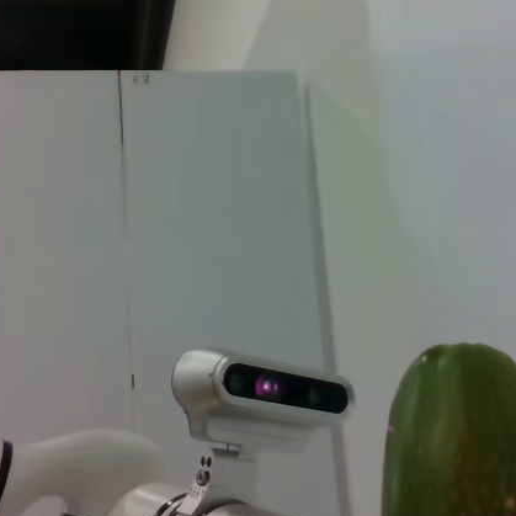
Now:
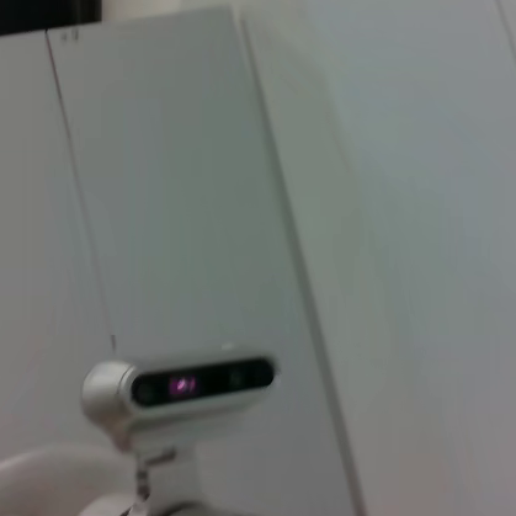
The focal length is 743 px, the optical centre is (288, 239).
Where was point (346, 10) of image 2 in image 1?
[414, 85]
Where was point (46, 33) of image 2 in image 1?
[118, 74]
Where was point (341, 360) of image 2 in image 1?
[359, 428]
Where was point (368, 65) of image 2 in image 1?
[430, 139]
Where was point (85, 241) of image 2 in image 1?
[124, 274]
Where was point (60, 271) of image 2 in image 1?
[96, 299]
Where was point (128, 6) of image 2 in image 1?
[191, 62]
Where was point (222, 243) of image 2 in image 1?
[255, 294]
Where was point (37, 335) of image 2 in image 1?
[63, 359]
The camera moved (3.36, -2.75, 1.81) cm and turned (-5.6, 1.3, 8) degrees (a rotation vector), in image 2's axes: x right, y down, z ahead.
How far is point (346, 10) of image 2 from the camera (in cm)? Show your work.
Match in image 1: (414, 85)
Lens distortion: small
With the camera's turn undone = (414, 85) rotated by (5.6, -1.3, -8) degrees = (372, -7)
Shift in x = 372 − 346 = 26 px
Pixels from centre = 372 − 288 = 84 px
Depth = (focal length × move right − pixels from centre × move ahead) / shift = (743 × 3.36 − 84 × 1.81) / 26 = (2496.48 − 152.04) / 26 = 2344.44 / 26 = 90.2 cm
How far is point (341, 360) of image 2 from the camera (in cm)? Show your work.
Match in image 1: (359, 428)
Lens distortion: small
With the camera's turn undone = (359, 428) rotated by (5.6, -1.3, -8) degrees = (361, 342)
Shift in x = 361 − 341 = 20 px
Pixels from centre = 361 − 288 = 73 px
Depth = (focal length × move right − pixels from centre × move ahead) / shift = (743 × 3.36 − 73 × 1.81) / 20 = (2496.48 − 132.13) / 20 = 2364.35 / 20 = 118.2 cm
